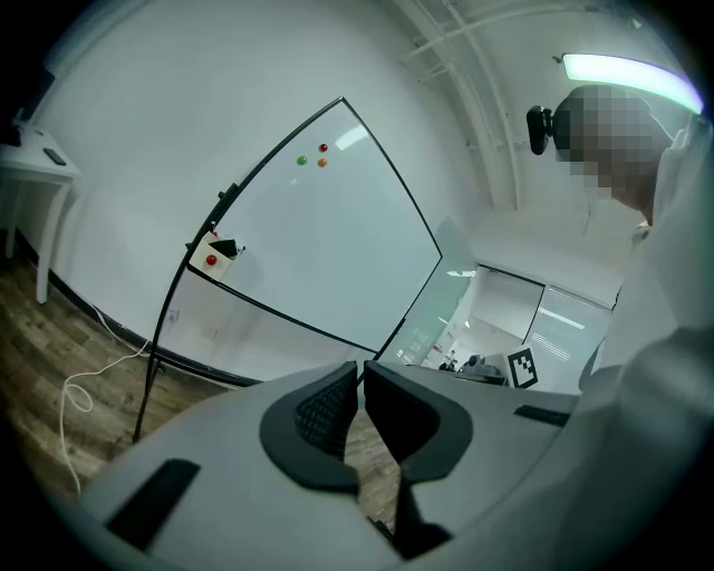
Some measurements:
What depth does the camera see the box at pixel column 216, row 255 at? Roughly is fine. about 0.4 metres
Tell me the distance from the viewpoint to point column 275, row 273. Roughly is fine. about 0.6 metres
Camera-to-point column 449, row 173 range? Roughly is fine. about 1.6 metres
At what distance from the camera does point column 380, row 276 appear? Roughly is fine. about 0.9 metres
